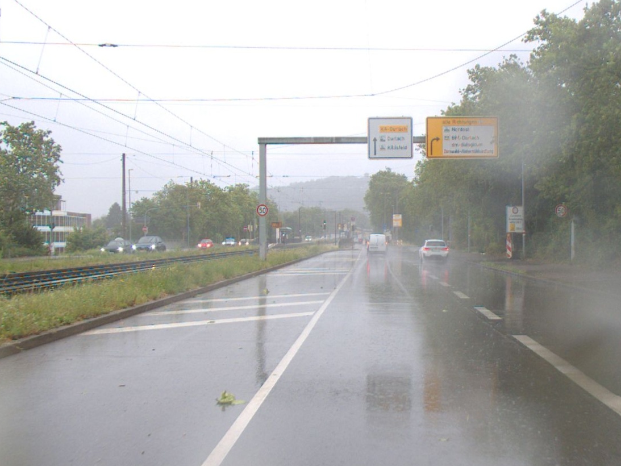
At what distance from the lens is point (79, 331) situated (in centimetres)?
1446

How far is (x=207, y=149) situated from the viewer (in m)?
46.3

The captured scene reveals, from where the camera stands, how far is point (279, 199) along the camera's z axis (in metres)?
46.2

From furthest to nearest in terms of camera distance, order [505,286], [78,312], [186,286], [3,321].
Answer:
[505,286] → [186,286] → [78,312] → [3,321]

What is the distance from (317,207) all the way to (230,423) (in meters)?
38.7

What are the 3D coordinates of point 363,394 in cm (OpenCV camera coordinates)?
(263, 768, 4578)

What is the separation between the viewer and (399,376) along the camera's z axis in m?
45.7

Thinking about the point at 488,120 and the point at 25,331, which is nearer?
the point at 25,331

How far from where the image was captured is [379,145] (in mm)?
45765

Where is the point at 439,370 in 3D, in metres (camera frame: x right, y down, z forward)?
(6.46, 6.58, 45.62)

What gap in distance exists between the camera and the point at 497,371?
45.3 metres

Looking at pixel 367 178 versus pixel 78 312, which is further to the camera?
pixel 367 178

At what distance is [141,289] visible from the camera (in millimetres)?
18372

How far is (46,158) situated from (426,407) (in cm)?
4828

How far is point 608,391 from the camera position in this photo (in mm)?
9173

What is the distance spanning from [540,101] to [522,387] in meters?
13.5

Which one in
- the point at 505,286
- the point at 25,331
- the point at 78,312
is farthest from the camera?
the point at 505,286

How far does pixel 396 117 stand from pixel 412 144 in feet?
4.88

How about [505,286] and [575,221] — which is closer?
[575,221]

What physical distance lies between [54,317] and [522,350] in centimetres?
3399

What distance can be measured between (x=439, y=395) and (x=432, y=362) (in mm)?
1599

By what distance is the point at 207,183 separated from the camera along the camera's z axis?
152 ft

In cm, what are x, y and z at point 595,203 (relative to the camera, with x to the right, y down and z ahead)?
(1351, -137, 4253)
